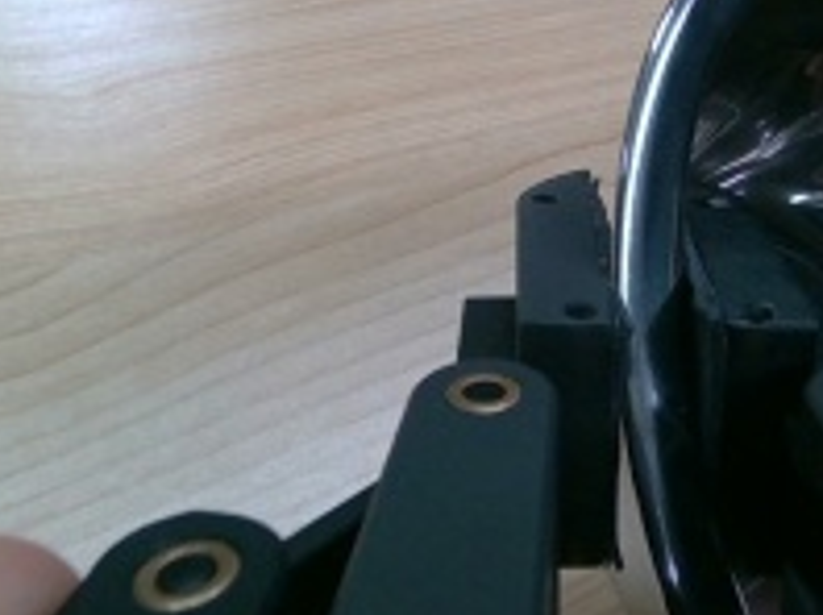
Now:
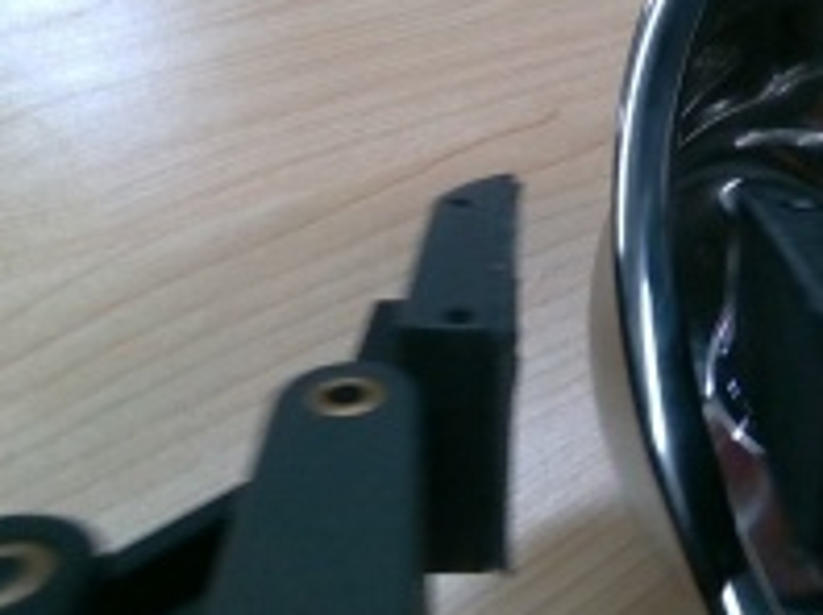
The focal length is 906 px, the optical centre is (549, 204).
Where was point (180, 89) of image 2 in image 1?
[271, 73]
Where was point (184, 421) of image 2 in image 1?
[278, 406]
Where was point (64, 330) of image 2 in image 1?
[164, 306]
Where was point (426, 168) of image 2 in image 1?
[501, 175]
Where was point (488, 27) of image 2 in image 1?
[561, 37]
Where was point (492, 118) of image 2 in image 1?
[565, 130]
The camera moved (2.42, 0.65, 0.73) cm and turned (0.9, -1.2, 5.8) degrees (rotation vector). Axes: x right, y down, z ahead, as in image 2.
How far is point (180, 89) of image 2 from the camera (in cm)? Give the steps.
Match in image 1: (271, 73)
Lens distortion: small
Without the rotation = (271, 73) rotated by (-0.9, 1.2, -5.8) degrees = (281, 116)
Disparity in x = 281 - 180 = 101 px
Pixels from centre = 281 - 549 = -268 px
Depth = (focal length * move right - pixels from centre * move ahead) / disparity = (906 * 2.42 - (-268) * 0.73) / 101 = (2192.52 - (-195.64)) / 101 = 2388.16 / 101 = 23.6 cm
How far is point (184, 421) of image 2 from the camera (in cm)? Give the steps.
Match in image 1: (278, 406)
Lens distortion: small
Without the rotation = (278, 406) rotated by (-0.9, 1.2, -5.8) degrees = (320, 445)
Disparity in x = 320 - 184 = 136 px
Pixels from centre = 320 - 549 = -229 px
Depth = (focal length * move right - pixels from centre * move ahead) / disparity = (906 * 2.42 - (-229) * 0.73) / 136 = (2192.52 - (-167.17)) / 136 = 2359.69 / 136 = 17.4 cm
